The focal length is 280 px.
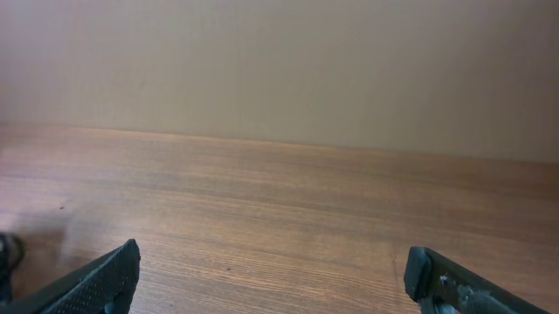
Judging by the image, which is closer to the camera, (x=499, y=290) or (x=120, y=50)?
(x=499, y=290)

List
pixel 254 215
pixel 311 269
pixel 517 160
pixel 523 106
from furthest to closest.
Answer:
pixel 517 160, pixel 523 106, pixel 254 215, pixel 311 269

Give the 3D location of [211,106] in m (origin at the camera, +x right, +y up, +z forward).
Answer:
(-0.148, 0.113, 0.646)

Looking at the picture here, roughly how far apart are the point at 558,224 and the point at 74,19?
948 millimetres

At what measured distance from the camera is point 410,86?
55.0 centimetres

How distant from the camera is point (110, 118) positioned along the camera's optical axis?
0.71 meters

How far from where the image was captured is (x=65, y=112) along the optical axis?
0.72 m

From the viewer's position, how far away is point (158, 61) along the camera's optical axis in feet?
2.04

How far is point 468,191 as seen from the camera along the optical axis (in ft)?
1.52

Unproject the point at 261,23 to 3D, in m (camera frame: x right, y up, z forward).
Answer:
(-0.030, 0.258, 0.549)

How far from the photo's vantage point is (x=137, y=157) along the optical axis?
57.2 cm

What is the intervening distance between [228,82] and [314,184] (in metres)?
0.30

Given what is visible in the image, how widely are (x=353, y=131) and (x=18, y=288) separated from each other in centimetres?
57.1

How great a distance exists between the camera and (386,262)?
0.33 metres

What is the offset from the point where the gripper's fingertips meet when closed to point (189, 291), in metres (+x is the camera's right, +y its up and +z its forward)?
(-0.091, -0.107, 0.199)

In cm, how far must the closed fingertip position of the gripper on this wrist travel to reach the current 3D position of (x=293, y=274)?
24.2

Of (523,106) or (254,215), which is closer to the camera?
(254,215)

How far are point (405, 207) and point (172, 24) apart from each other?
0.56 meters

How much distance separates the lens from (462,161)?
56.2 centimetres

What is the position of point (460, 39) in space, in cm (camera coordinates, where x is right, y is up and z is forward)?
(32.8, 20.8, 50.0)

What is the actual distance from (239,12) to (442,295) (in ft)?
1.90

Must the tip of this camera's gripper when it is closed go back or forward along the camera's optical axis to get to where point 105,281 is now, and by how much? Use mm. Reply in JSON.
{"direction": "back", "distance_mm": 19}

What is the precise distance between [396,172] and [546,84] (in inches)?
12.12

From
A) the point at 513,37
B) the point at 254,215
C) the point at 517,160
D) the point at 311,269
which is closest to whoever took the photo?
the point at 311,269

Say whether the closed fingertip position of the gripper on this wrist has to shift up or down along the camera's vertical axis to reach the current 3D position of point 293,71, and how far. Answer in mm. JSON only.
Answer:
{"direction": "up", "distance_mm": 209}

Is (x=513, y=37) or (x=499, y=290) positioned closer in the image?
(x=499, y=290)

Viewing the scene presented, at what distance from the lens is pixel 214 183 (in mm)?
487
